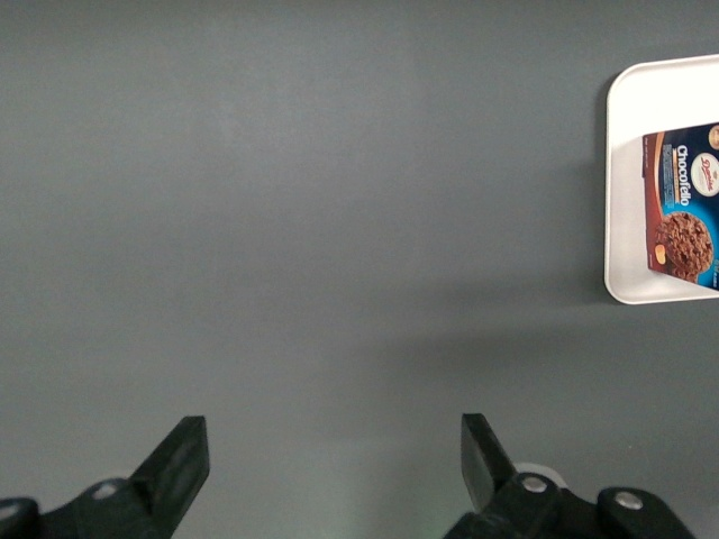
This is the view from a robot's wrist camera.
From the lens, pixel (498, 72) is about 19.0 inches away.
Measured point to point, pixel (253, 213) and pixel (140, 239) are 5.7 inches apart.
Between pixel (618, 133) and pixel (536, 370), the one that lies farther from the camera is pixel (536, 370).
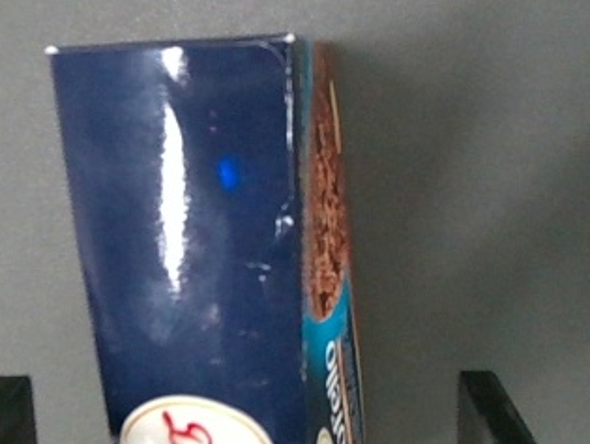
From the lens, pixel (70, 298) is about 9.6 inches away.
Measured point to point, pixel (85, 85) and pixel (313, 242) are 2.0 inches apart.
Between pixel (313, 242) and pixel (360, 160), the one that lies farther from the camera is pixel (360, 160).
